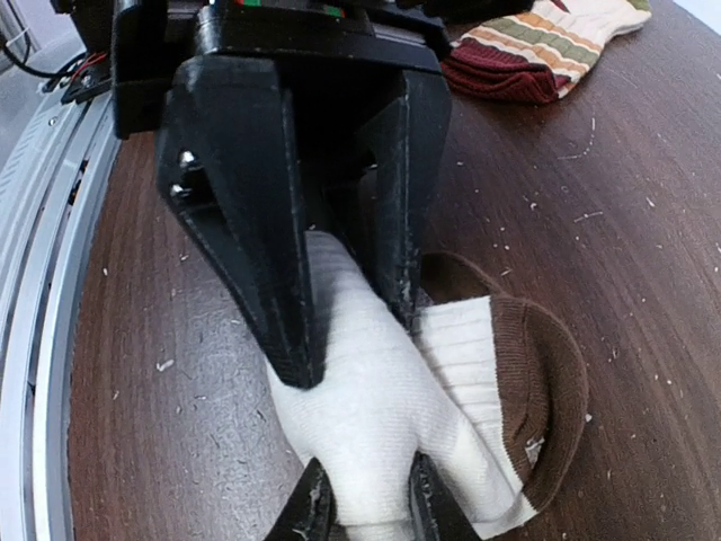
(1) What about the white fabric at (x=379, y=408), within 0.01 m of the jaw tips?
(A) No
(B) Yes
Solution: A
